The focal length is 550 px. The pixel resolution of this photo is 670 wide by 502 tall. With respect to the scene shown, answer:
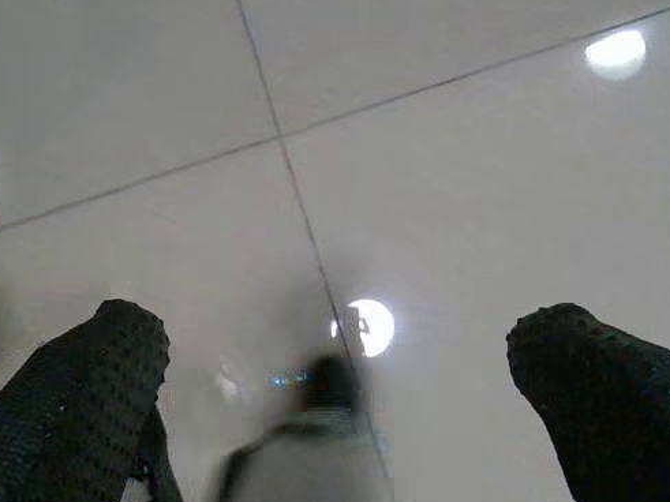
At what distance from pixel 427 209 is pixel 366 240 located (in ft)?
0.255

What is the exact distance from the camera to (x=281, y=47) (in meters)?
0.663

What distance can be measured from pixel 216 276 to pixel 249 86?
0.754 ft

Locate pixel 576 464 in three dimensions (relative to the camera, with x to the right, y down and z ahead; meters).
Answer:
(0.037, 0.033, 0.086)

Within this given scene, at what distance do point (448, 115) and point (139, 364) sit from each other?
1.980 feet

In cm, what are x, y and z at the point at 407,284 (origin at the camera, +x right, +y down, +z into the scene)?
(8.0, 3.8, 62.6)

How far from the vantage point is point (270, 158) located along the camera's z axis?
65.2 centimetres

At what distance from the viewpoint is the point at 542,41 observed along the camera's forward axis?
646 mm

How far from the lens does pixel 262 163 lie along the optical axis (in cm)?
65.2

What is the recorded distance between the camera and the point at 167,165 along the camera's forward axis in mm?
658

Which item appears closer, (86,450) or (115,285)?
(86,450)

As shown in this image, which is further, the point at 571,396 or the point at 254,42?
the point at 254,42

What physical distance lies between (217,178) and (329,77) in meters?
0.177

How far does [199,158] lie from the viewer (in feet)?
2.157

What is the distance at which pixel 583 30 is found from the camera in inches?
25.42

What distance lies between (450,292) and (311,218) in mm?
179

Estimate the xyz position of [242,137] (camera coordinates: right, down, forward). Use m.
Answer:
(-0.111, -0.135, 0.656)

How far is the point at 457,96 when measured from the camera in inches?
25.33

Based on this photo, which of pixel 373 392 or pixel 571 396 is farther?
pixel 373 392

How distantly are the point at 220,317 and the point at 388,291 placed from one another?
19.7cm

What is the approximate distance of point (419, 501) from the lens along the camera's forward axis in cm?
59.2
